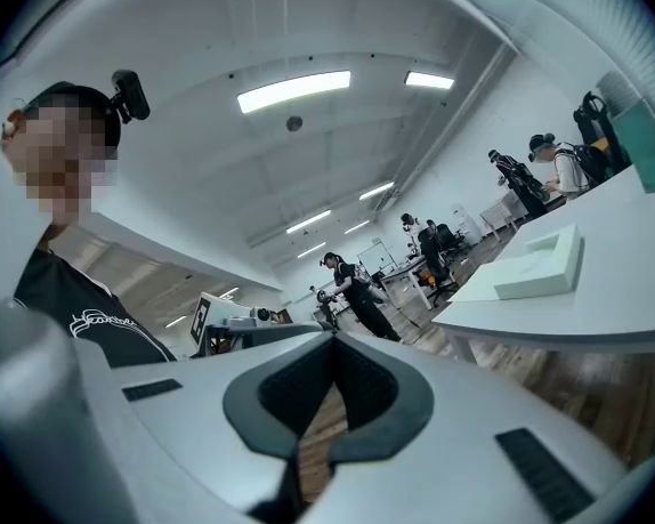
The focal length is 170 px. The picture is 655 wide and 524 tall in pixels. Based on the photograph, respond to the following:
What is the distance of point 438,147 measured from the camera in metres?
3.666

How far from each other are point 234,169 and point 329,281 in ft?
14.753

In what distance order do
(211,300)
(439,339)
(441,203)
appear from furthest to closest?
(441,203) → (439,339) → (211,300)

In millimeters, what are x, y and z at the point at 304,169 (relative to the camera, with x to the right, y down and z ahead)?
(-591, -2236, 3860)

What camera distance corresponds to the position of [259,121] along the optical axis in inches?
90.90

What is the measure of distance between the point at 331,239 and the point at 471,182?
4962mm

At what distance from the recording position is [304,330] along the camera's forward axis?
0.472ft

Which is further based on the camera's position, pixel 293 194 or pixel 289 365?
pixel 293 194

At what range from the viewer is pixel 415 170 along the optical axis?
4.565m

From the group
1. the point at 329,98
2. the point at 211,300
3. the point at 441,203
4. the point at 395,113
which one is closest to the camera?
the point at 211,300

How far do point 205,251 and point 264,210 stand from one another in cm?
243.0

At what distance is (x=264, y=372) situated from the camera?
0.069m

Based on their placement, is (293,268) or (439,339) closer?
(439,339)

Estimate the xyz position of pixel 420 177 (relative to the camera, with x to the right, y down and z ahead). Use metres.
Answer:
(3.189, -2.899, 5.068)

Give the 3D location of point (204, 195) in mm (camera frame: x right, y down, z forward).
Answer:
(-2585, -1341, 3078)

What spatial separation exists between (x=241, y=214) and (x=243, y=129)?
2.257 m

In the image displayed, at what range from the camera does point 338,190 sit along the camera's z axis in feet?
17.187

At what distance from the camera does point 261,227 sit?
518.2cm

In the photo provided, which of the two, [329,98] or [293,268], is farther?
[293,268]

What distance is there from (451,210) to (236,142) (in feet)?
19.347

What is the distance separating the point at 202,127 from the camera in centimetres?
190.9

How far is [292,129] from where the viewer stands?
171.3cm

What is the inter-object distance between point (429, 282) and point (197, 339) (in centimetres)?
306.8
